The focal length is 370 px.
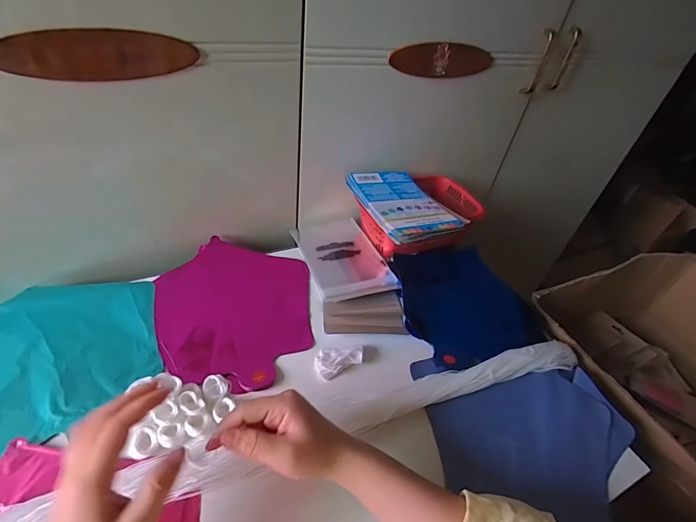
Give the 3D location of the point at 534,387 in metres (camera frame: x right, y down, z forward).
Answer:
(0.244, 0.166, 0.479)

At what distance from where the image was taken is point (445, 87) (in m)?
0.645

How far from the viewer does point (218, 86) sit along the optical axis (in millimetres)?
655

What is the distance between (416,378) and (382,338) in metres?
0.069

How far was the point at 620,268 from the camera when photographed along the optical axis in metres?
0.786

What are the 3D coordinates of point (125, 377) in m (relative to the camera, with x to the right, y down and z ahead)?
(-0.252, 0.133, 0.415)

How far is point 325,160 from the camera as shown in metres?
0.674

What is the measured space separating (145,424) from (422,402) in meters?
0.301

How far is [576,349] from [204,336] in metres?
0.553

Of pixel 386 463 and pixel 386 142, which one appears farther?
pixel 386 142

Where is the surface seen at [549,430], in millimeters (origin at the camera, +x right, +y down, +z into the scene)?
(247, 208, 449)

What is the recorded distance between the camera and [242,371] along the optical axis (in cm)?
43.6

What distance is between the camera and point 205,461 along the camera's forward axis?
352mm

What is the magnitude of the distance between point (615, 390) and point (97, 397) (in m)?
0.675

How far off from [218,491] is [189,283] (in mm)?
279

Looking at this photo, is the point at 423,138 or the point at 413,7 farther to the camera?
the point at 423,138

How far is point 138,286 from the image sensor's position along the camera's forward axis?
20.33 inches

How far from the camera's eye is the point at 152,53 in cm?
41.3

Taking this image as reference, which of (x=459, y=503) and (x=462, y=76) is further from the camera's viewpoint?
(x=462, y=76)

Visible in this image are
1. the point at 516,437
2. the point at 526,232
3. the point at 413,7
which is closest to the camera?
the point at 516,437

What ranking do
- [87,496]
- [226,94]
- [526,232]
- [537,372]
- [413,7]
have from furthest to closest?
1. [526,232]
2. [226,94]
3. [413,7]
4. [537,372]
5. [87,496]

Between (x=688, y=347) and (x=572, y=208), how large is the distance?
46.2cm

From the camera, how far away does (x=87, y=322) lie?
46.3 centimetres
